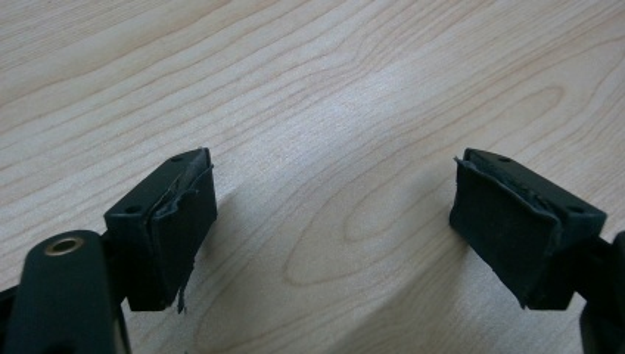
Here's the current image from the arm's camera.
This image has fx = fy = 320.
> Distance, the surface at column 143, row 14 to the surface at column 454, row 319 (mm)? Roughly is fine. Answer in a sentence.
I get 167 mm.
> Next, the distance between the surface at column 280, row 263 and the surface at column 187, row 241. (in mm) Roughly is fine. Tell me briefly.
~31 mm
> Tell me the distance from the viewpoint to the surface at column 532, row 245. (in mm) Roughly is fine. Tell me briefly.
Close to 65 mm.
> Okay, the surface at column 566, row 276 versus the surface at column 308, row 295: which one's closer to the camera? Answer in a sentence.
The surface at column 566, row 276 is closer.
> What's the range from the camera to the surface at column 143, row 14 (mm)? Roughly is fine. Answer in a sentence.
The surface at column 143, row 14 sits about 139 mm away.
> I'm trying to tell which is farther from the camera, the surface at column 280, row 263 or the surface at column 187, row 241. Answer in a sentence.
That would be the surface at column 280, row 263.
